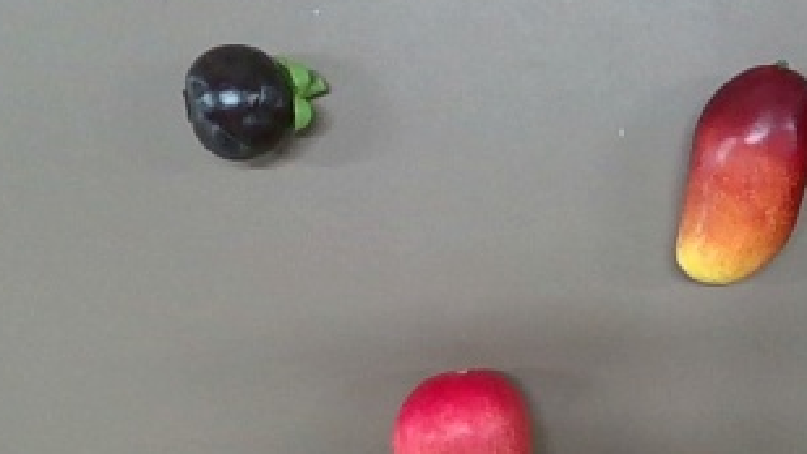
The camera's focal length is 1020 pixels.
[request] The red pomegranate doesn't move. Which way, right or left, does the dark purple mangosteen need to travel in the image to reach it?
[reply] Right.
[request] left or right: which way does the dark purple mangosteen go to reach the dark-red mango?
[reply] Right.
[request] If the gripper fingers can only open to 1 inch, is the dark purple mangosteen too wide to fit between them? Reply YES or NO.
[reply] YES.
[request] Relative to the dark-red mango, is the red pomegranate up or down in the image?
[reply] Down.
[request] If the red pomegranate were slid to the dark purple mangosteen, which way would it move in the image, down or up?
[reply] Up.
